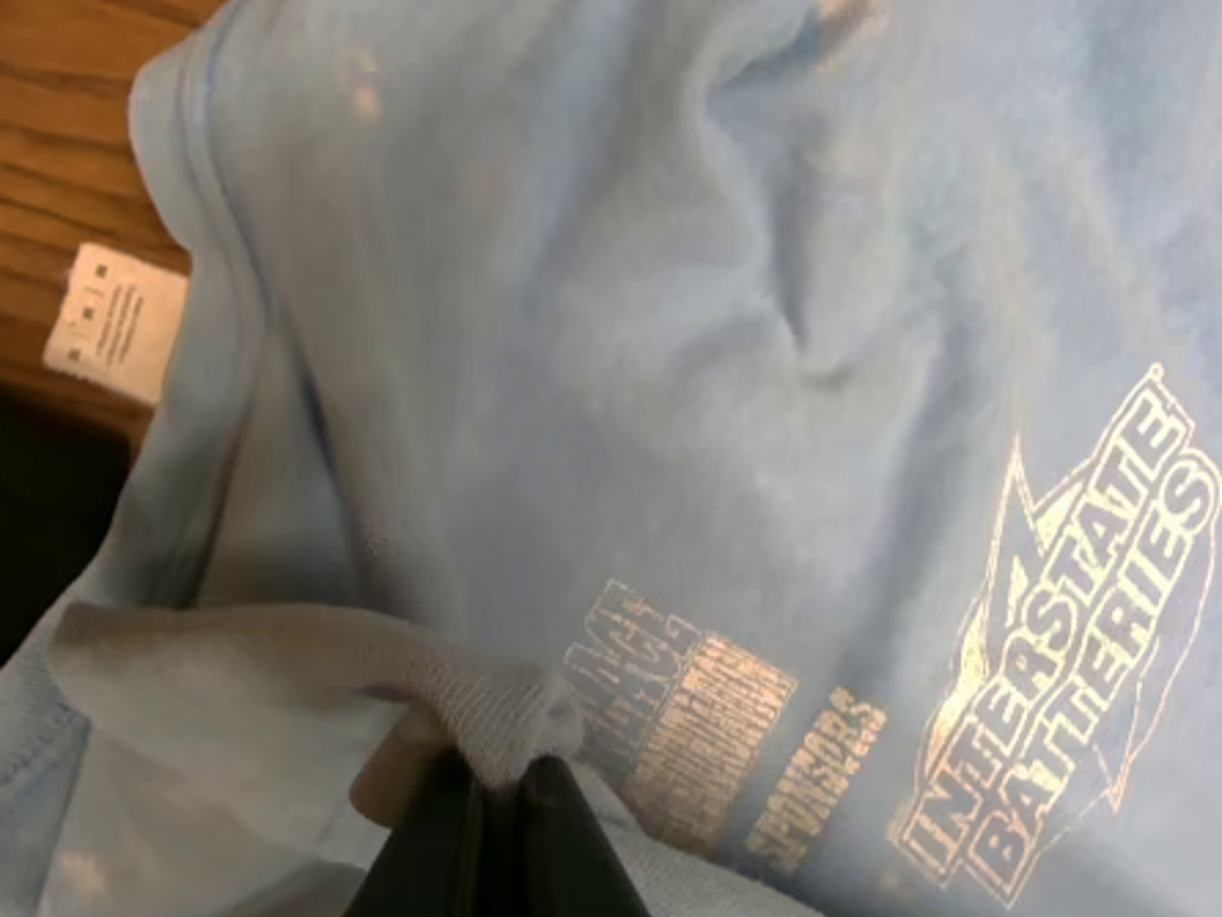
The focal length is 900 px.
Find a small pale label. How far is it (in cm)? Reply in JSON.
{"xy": [108, 344], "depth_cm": 17.8}
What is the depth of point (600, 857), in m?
0.069
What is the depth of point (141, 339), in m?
0.179
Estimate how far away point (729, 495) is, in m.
0.188
